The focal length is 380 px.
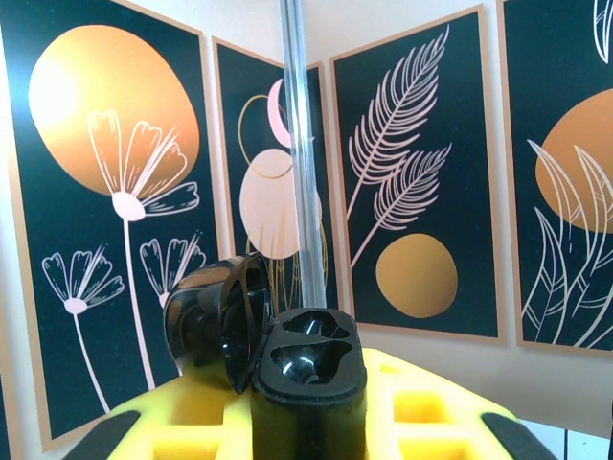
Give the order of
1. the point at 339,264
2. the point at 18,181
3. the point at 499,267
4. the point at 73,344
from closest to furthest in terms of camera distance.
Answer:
1. the point at 18,181
2. the point at 73,344
3. the point at 499,267
4. the point at 339,264

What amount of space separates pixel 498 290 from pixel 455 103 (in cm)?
36.7

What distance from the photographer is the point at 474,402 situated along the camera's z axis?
0.218ft

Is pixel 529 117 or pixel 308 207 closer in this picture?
pixel 529 117

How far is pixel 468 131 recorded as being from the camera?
71.4 centimetres

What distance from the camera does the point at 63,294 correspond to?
0.504 metres

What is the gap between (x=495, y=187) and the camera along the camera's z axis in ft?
2.288

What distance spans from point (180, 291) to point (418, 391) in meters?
0.049

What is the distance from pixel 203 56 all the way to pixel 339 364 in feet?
2.489

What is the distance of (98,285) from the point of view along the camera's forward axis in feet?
1.771

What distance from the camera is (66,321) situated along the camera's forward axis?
505mm

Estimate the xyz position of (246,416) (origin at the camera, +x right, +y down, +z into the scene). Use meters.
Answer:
(-0.010, 0.030, 0.062)

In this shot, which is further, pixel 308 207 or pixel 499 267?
pixel 308 207

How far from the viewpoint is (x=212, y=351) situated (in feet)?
0.207

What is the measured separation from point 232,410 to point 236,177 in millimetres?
730

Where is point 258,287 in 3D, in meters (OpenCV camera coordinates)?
(-0.011, 0.014, 0.093)

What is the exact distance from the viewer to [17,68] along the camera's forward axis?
1.548ft

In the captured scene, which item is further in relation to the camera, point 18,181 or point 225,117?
point 225,117

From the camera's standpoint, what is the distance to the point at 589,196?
61.7 cm

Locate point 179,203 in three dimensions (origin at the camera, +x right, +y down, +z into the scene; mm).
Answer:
(-217, -49, 657)

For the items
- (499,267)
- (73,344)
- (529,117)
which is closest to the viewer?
(73,344)

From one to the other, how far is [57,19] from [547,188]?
0.798 meters

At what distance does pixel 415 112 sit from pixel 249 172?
1.191 ft
